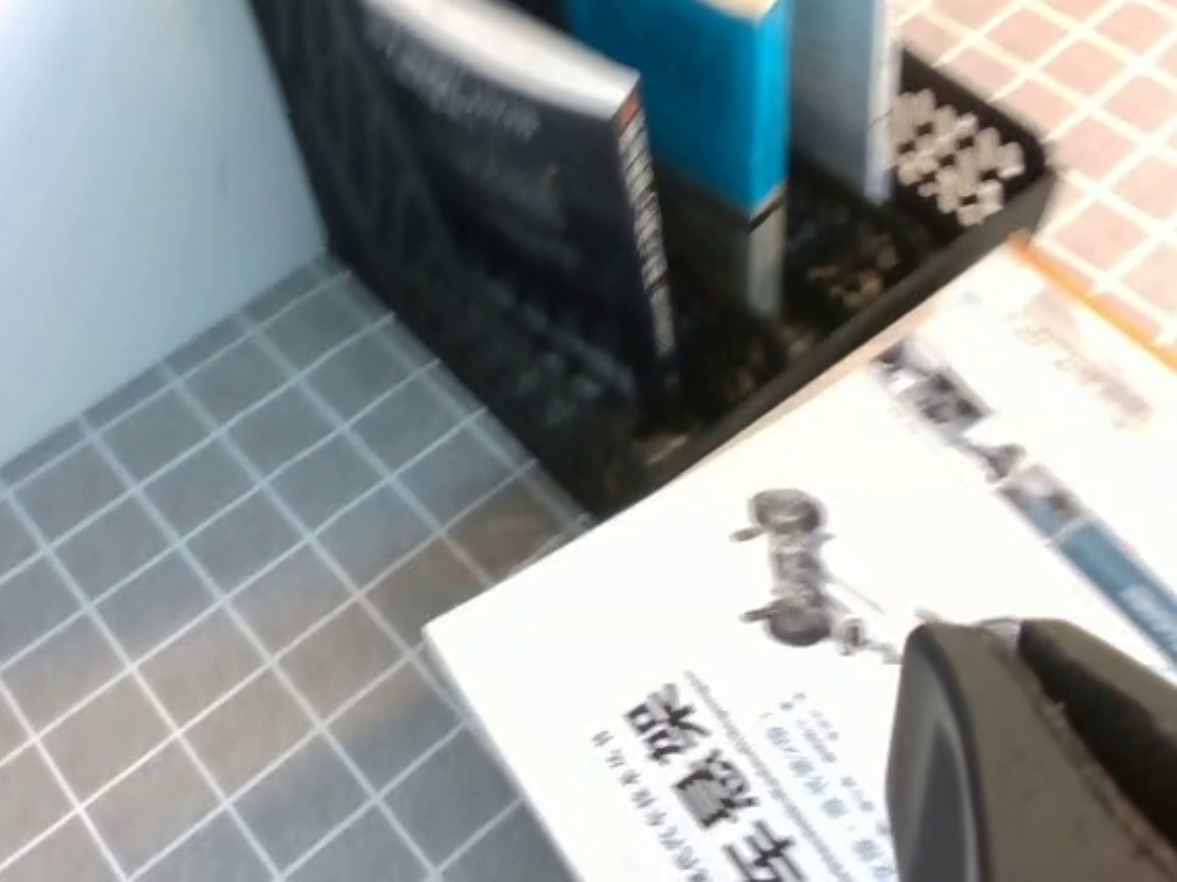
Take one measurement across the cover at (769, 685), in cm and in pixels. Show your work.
Actual span ≈ 27.0 cm
Edges: (543, 823), (1134, 463)
Apparent span = √((1134 - 543)² + (823 - 463)²) = 692 px
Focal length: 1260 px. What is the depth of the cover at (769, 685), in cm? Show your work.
Depth = focal length · actual span / apparent span = 1260 · 27.0 / 692 = 49.2 cm
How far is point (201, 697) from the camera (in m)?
0.57
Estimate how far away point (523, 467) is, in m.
0.63
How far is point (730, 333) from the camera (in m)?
0.57
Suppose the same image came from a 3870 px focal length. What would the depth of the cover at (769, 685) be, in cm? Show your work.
Depth = focal length · actual span / apparent span = 3870 · 27.0 / 692 = 151.0 cm
